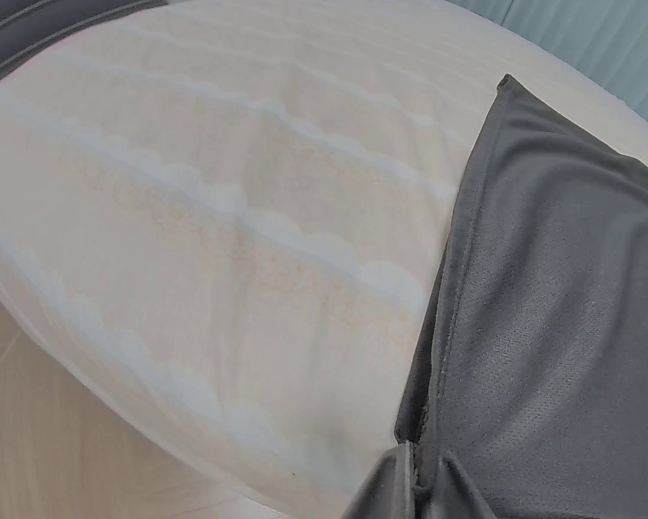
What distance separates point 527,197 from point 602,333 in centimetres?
10.0

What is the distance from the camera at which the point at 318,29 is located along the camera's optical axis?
13.12 inches

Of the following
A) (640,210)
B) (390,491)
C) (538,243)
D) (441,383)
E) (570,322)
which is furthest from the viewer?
(640,210)

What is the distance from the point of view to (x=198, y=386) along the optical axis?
105 millimetres

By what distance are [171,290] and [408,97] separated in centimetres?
22.8

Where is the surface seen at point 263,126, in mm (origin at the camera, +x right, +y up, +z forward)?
(-39, 79, 184)

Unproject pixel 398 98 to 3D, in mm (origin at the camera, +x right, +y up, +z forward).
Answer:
(54, 134, 236)

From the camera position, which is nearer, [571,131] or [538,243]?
[538,243]

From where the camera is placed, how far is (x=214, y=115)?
0.613 ft

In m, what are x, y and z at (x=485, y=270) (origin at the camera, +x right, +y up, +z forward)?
(0.076, -0.004, 0.132)

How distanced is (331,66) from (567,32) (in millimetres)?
1524

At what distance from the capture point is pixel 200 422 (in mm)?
103

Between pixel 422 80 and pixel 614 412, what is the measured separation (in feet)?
1.035

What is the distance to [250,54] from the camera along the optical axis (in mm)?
256

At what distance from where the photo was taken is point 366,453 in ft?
0.302

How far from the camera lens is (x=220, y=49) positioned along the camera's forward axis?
260 millimetres

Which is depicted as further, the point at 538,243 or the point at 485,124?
the point at 485,124

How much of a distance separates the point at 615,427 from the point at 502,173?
0.174 m

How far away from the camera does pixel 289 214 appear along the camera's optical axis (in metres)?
0.145

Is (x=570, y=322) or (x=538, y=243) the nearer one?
(x=570, y=322)

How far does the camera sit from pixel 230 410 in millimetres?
102

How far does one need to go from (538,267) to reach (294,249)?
0.128 meters

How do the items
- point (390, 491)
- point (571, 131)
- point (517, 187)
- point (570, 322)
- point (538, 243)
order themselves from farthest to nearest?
point (571, 131), point (517, 187), point (538, 243), point (570, 322), point (390, 491)
